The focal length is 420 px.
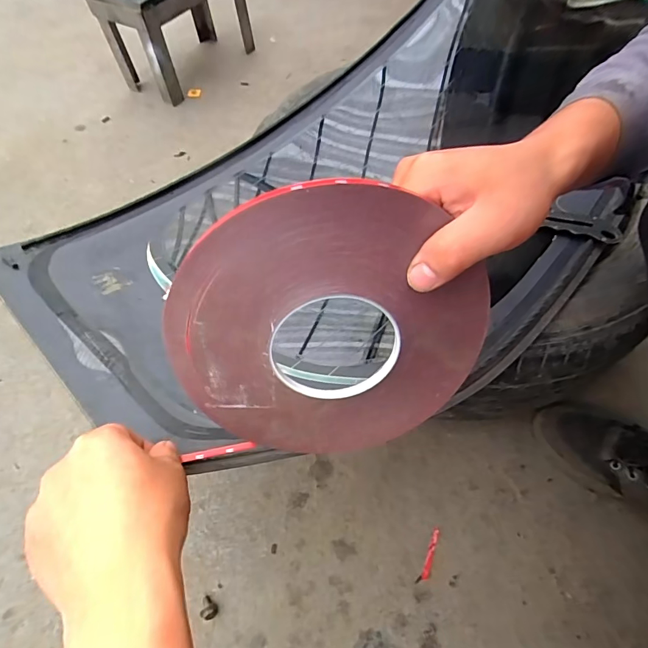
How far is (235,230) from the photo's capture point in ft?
0.682

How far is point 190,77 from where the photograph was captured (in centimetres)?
110.9

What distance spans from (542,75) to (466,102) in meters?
0.631

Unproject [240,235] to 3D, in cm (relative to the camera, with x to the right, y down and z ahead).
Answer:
(-4.2, -4.4, 21.0)

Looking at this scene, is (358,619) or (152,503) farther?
(358,619)

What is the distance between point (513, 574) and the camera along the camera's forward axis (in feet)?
1.646

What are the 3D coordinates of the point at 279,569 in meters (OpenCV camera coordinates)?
(-0.054, 0.297, 0.508)

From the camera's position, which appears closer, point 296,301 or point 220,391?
point 296,301

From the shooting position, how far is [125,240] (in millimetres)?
460

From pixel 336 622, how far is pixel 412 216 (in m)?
0.475

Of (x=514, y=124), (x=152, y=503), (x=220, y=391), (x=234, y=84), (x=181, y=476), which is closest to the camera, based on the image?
(x=152, y=503)

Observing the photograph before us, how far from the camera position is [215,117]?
3.267ft

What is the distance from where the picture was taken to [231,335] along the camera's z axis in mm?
243

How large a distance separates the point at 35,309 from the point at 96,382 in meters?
0.108

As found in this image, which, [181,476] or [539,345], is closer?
[181,476]

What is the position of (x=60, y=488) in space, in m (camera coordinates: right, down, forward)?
(-0.135, 0.084, 0.214)

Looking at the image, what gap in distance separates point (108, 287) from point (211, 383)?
21.9 centimetres

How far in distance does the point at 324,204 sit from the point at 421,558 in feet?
1.554

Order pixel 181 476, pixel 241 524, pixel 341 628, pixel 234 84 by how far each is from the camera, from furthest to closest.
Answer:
pixel 234 84 → pixel 241 524 → pixel 341 628 → pixel 181 476

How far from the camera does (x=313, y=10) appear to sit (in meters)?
1.298

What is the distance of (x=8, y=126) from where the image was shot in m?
1.029

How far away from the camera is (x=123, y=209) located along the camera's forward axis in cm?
48.6

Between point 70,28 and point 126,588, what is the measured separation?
1.613m
